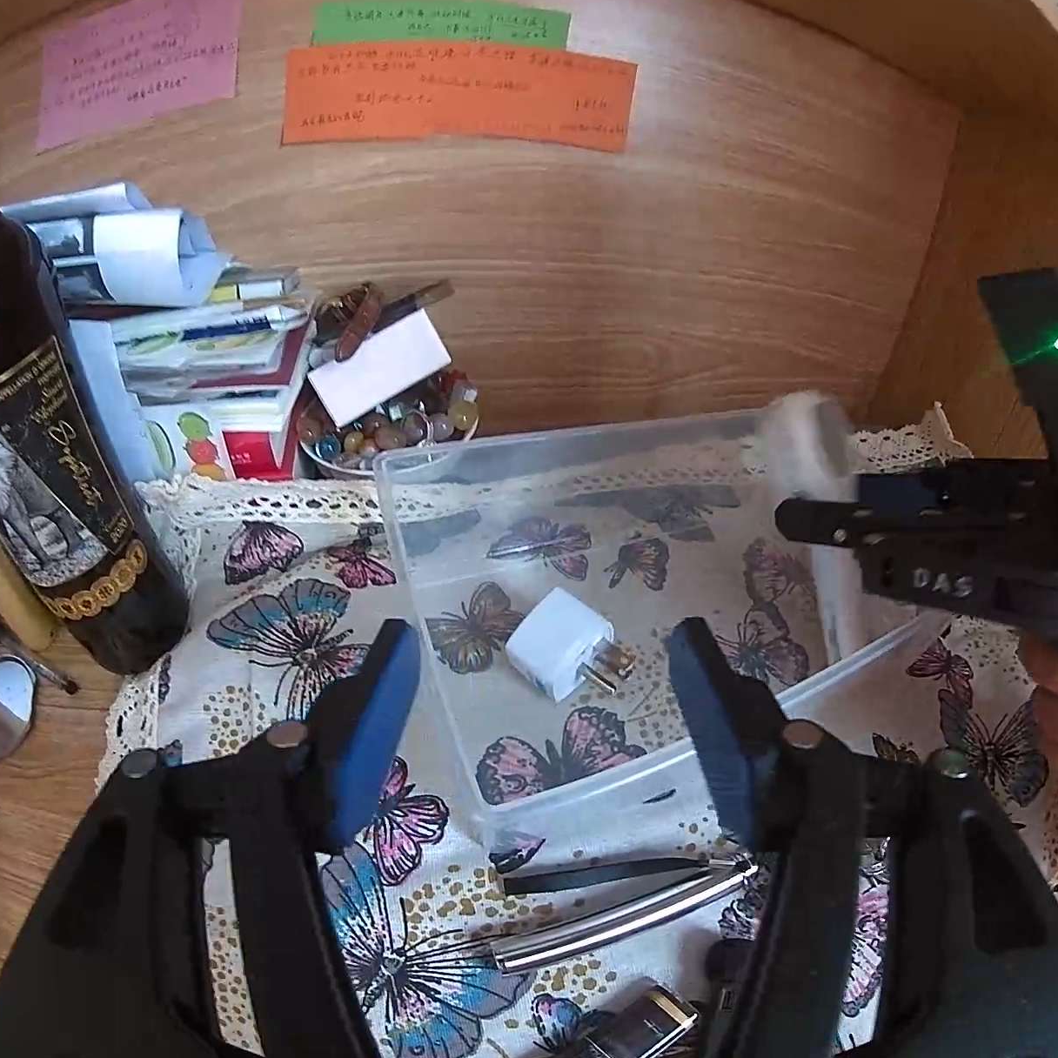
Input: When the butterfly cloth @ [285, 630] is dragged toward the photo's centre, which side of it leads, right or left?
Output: right
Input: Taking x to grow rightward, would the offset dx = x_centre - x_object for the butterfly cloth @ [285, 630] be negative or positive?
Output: positive
